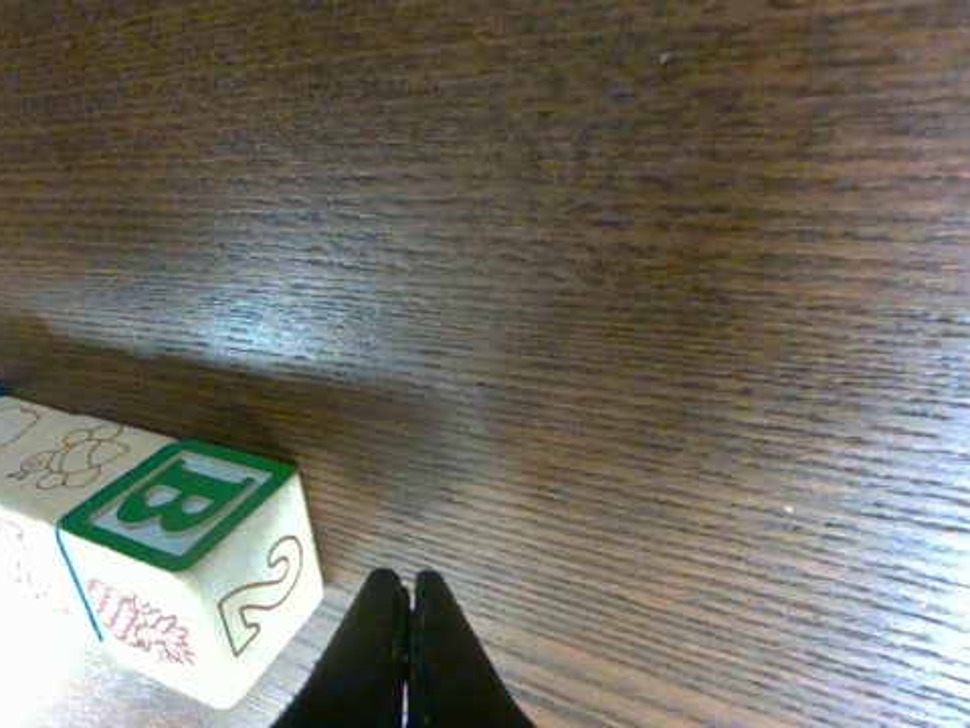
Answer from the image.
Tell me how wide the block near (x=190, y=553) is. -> 1.6 in
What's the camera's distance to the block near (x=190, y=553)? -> 3.9 in
